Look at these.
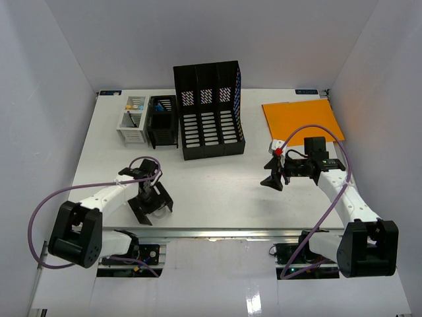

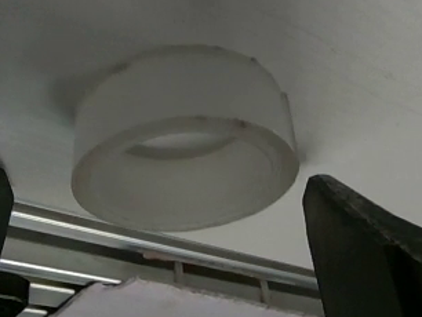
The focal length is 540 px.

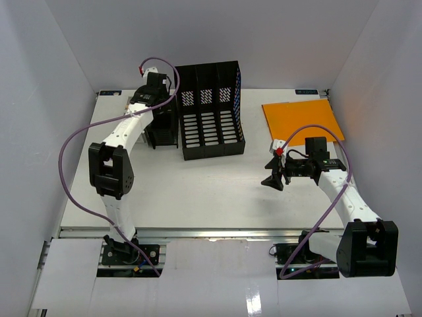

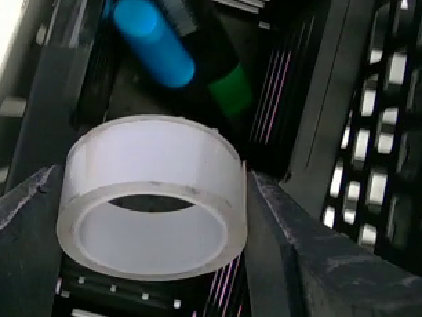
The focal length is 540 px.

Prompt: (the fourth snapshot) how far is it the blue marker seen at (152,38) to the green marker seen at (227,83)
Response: Best guess: 56 millimetres.

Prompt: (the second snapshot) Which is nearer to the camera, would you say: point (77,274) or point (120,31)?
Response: point (120,31)

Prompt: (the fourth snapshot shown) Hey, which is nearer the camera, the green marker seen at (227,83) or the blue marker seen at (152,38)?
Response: The closer one is the blue marker.

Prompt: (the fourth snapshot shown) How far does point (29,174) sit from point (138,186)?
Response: Approximately 66 millimetres.

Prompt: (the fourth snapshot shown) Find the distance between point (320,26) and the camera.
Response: Around 190 millimetres.

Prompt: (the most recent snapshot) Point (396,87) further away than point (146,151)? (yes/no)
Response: yes

